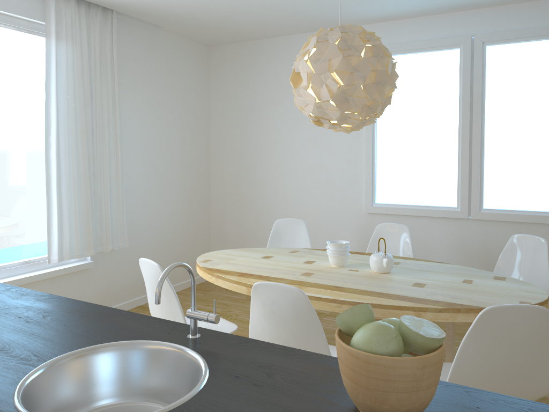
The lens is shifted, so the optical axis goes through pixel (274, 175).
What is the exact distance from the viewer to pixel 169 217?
492 centimetres

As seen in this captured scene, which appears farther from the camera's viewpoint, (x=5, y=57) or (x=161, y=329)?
(x=5, y=57)

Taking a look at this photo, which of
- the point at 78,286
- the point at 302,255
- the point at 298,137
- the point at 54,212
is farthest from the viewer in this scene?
the point at 298,137

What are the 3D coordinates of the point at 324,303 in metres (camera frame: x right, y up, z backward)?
(0.25, -0.64, -2.40)

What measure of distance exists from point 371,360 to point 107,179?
144 inches

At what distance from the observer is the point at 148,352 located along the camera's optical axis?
1.23 metres

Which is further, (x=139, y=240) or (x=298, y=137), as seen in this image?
(x=298, y=137)

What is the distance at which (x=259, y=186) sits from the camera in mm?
5207

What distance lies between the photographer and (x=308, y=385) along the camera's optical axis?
1.01 meters

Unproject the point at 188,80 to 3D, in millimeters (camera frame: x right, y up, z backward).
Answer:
(-933, 1033, -5147)

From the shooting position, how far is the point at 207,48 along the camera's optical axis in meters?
5.43

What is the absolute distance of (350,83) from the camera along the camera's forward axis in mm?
2570

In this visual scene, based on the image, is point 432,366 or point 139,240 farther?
point 139,240

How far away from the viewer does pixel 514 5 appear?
3.93 m

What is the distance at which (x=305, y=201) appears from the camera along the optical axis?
4.94 m

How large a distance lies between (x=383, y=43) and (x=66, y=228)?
323 centimetres

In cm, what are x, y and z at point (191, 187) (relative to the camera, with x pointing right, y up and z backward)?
(-92, -13, -522)

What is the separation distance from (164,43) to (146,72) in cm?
42

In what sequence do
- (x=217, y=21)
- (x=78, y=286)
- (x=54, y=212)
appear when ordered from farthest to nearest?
(x=217, y=21) > (x=78, y=286) > (x=54, y=212)

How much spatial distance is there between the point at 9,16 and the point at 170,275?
279 centimetres

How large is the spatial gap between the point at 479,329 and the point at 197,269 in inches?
74.9

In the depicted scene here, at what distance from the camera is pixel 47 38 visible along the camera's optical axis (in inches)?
144

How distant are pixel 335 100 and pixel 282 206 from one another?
258 centimetres
